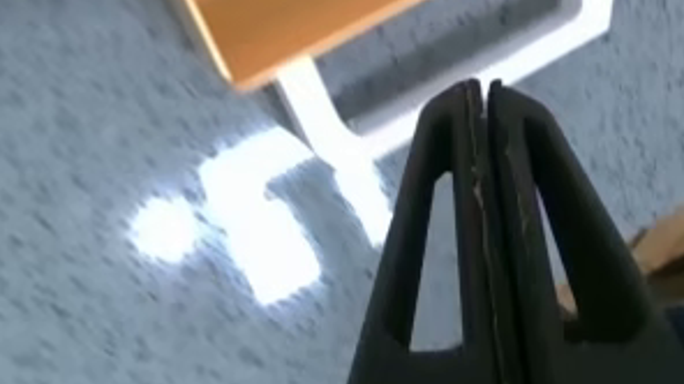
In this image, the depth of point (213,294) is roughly 32 cm.
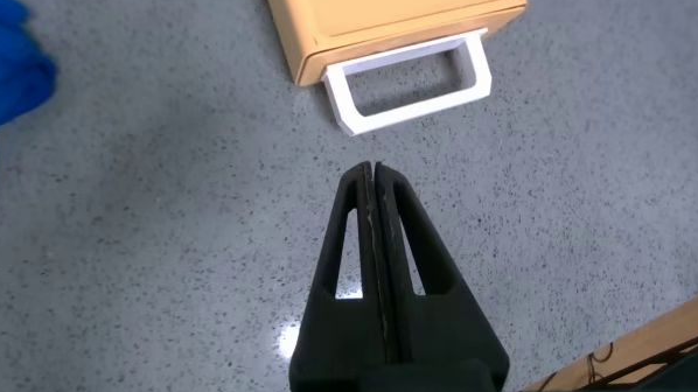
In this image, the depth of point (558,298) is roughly 40 cm.
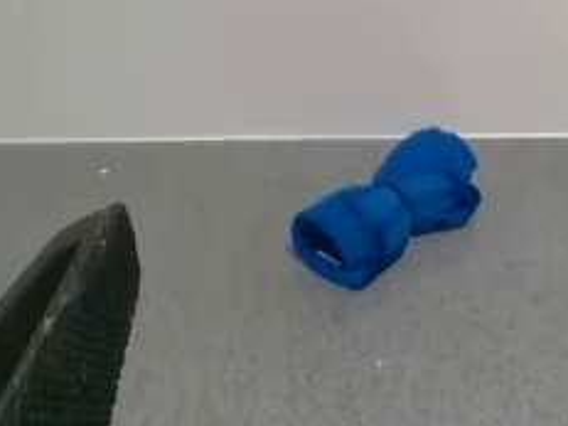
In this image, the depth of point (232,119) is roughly 79 cm.
